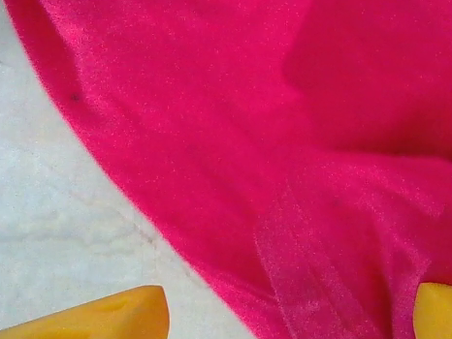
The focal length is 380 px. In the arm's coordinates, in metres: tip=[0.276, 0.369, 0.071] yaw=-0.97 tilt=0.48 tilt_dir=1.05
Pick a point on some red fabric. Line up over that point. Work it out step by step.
Red fabric: at (347, 115)
Spot straight below the gripper: (300, 285)
Error right in the picture ~ 0.012 m
Error up in the picture ~ 0.049 m
Picture right, in the arm's axes = (cos(yaw), sin(yaw)) = (cos(-0.97), sin(-0.97)) = (0.565, -0.825)
Picture up, in the arm's axes = (-sin(yaw), cos(yaw)) = (0.825, 0.565)
Move = error right * picture right + error up * picture up = 0.012 * (0.565, -0.825) + 0.049 * (0.825, 0.565) = (0.047, 0.018) m
Goal = tip + move = (0.276, 0.369) + (0.047, 0.018) = (0.323, 0.387) m
Length of the move = sqrt(0.047**2 + 0.018**2) = 0.050 m
Lined up before the move (within 0.02 m)? 0.050 >= 0.02, so no
